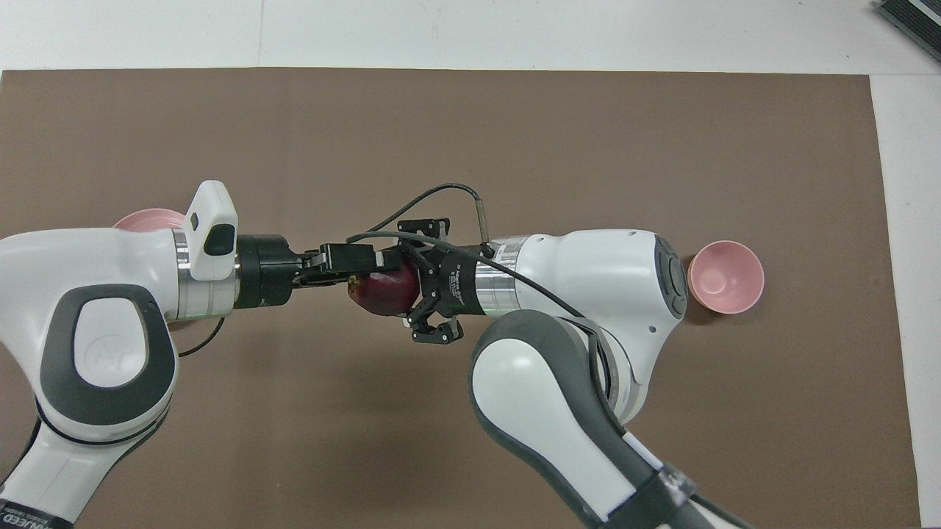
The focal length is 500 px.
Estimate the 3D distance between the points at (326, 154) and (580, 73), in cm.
48.8
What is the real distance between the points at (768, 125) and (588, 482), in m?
0.861
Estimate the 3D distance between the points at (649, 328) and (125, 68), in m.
1.028
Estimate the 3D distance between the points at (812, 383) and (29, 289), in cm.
105.0
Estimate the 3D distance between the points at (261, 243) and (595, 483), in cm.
37.7
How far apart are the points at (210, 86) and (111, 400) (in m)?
0.727
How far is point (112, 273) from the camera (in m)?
0.416
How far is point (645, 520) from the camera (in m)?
0.303
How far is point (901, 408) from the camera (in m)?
0.855
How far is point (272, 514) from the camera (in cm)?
81.8
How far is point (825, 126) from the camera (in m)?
0.925
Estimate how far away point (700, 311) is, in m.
0.873
